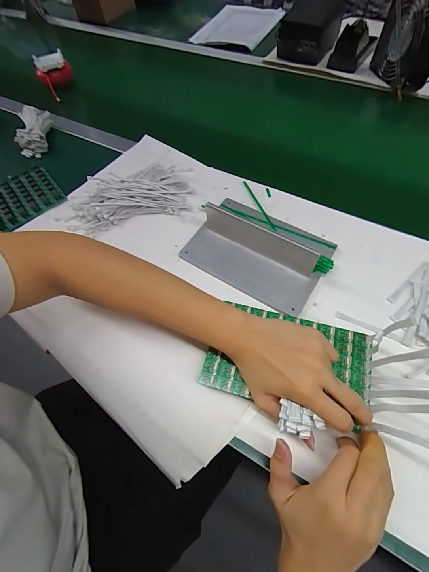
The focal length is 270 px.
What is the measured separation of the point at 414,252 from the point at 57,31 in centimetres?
127.0

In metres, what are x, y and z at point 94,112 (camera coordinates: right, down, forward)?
(-0.298, -0.433, 0.682)

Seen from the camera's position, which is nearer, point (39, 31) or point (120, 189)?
point (120, 189)

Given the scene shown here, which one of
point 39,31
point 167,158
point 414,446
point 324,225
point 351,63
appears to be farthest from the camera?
point 39,31

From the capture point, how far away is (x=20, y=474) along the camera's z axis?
0.260 metres

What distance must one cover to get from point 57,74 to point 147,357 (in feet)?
2.453

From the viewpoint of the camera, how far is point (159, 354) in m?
0.358

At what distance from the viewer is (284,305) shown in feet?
1.208

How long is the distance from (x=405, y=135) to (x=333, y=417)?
68.9 centimetres

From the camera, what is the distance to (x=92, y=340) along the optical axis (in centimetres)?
36.9

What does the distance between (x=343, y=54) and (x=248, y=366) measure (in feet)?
2.571

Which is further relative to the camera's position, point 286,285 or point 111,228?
point 111,228

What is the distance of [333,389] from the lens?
0.850 feet

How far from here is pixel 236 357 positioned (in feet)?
0.994

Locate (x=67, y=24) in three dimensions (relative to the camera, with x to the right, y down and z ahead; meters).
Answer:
(-0.484, -0.865, 0.904)

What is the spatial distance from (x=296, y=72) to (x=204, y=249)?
0.580m

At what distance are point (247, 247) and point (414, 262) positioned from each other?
0.242m

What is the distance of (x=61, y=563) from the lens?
312 millimetres

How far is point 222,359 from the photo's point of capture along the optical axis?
33.7 cm

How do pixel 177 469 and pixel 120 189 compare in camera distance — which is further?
pixel 120 189

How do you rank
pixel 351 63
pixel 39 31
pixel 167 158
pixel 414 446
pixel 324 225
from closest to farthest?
1. pixel 414 446
2. pixel 324 225
3. pixel 167 158
4. pixel 351 63
5. pixel 39 31

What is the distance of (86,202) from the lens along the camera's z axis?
46.6 cm

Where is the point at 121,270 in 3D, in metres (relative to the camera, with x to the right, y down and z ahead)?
(-0.104, -0.018, 0.308)
